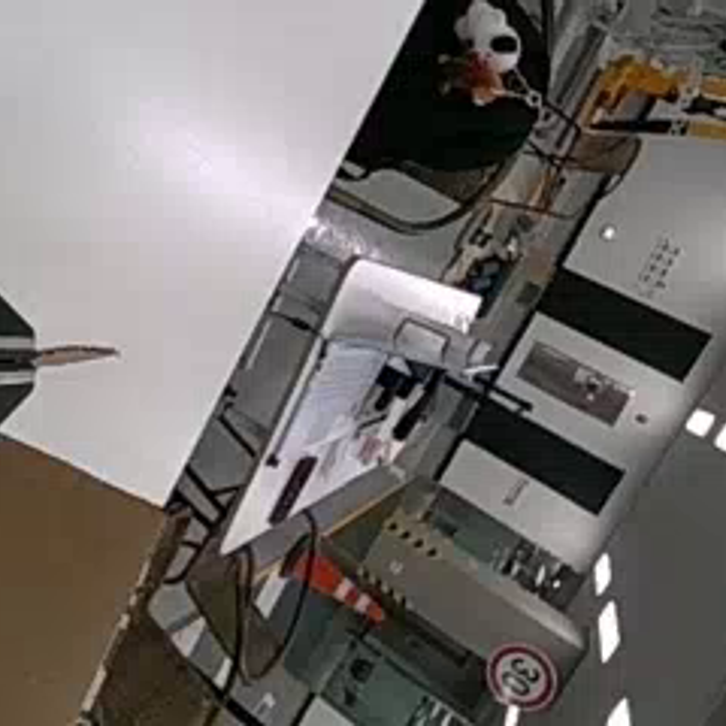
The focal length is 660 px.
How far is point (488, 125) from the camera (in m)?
1.10
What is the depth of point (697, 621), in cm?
479.4
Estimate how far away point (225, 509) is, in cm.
188.4
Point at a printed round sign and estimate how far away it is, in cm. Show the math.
Location: (521, 670)
Opposite edges: (488, 677), (555, 677)
Span in the image = 555 - 488 = 67 px
Actual span ~ 43.8 cm
Depth = focal length * actual span / span in the image = 660 * 43.8 / 67 = 431.5 cm
